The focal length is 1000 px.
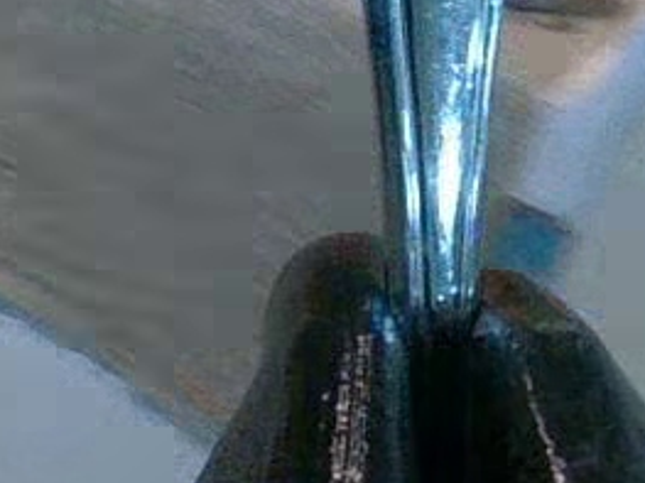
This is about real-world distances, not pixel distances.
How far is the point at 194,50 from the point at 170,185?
0.06m

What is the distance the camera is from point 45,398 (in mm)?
475

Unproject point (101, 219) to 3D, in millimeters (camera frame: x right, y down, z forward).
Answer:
(-90, -9, 406)

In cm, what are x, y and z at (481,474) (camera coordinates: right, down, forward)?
(1.2, 1.8, 7.5)

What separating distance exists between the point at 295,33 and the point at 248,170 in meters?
0.06

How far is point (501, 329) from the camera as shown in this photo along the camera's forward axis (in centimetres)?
7.9

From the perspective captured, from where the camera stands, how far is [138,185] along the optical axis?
38.7cm

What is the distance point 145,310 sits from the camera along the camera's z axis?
16.27 inches

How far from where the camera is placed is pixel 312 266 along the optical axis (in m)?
0.09

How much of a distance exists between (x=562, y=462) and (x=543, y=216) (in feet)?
0.82

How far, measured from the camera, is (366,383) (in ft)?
0.24

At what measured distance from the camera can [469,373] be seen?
0.269ft

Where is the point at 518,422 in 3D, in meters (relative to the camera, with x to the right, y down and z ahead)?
(0.014, 0.013, 0.070)

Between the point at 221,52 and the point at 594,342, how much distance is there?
0.923 ft

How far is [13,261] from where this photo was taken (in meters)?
0.45

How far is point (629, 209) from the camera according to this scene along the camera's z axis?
0.963 feet

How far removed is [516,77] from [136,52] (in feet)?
0.47

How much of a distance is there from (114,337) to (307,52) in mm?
169
